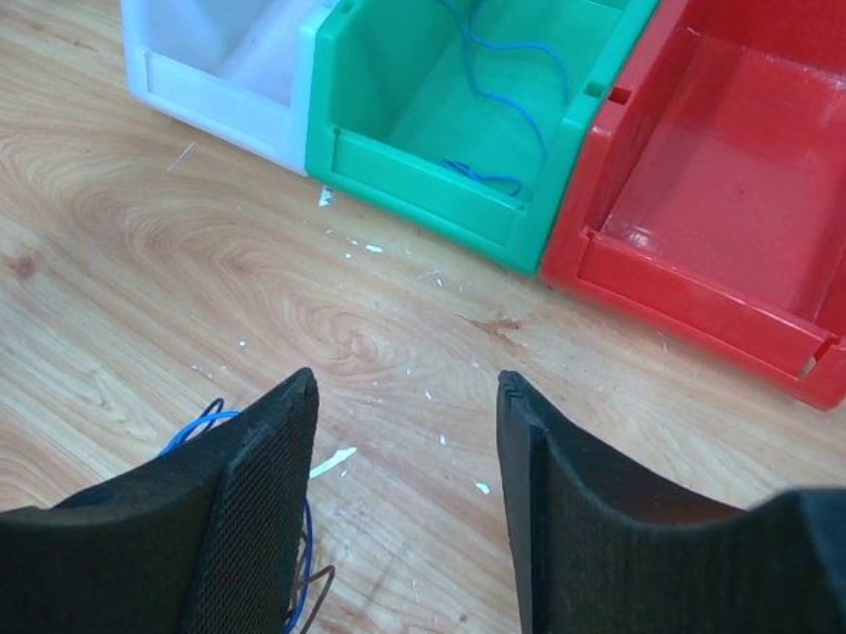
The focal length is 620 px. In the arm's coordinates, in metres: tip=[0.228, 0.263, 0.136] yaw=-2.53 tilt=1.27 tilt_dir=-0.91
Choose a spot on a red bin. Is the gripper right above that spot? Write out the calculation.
Red bin: pixel (771, 209)
Spot straight below the gripper: (465, 466)
Error right in the image ≈ 0.144 m
Error up in the image ≈ 0.111 m
Image right, in the arm's axes = (cos(yaw), sin(yaw)) = (cos(-2.53), sin(-2.53)) = (-0.819, -0.574)
Image up, in the arm's axes = (-sin(yaw), cos(yaw)) = (0.574, -0.819)
Move = error right * image right + error up * image up = 0.144 * (-0.819, -0.574) + 0.111 * (0.574, -0.819) = (-0.054, -0.174) m
Goal = tip + move = (0.228, 0.263) + (-0.054, -0.174) = (0.174, 0.089) m
Distance to move = sqrt((-0.054)^2 + (-0.174)^2) = 0.182 m
Lined up (within 0.02 m)? 0.182 >= 0.02, so no
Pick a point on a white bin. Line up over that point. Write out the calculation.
White bin: pixel (220, 22)
Spot straight below the gripper: (465, 466)
Error right in the image ≈ -0.132 m
Error up in the image ≈ 0.245 m
Image right, in the arm's axes = (cos(yaw), sin(yaw)) = (cos(-2.53), sin(-2.53)) = (-0.819, -0.574)
Image up, in the arm's axes = (-sin(yaw), cos(yaw)) = (0.574, -0.819)
Move = error right * image right + error up * image up = -0.132 * (-0.819, -0.574) + 0.245 * (0.574, -0.819) = (0.249, -0.125) m
Goal = tip + move = (0.228, 0.263) + (0.249, -0.125) = (0.477, 0.138) m
Distance to move = sqrt(0.249^2 + (-0.125)^2) = 0.279 m
Lined up before moving (within 0.02 m)? 0.279 >= 0.02, so no
